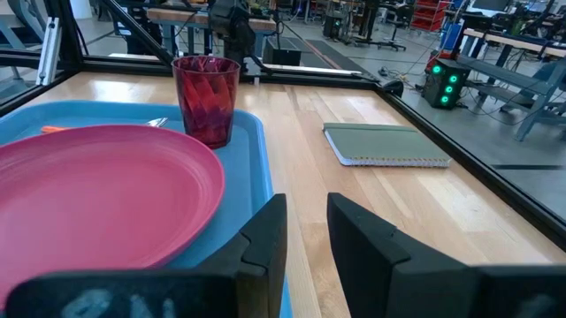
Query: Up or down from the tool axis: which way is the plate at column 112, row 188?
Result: down
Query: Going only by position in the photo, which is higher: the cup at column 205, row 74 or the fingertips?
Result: The cup at column 205, row 74.
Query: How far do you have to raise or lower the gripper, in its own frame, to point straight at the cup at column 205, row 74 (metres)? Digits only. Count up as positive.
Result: 0.030
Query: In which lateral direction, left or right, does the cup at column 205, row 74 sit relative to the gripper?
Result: left
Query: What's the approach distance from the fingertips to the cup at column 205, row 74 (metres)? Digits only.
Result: 0.267
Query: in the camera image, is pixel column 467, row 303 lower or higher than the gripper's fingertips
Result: Lower.
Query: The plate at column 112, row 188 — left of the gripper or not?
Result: Yes.
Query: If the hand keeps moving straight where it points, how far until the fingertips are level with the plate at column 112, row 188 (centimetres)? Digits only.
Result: 18.2
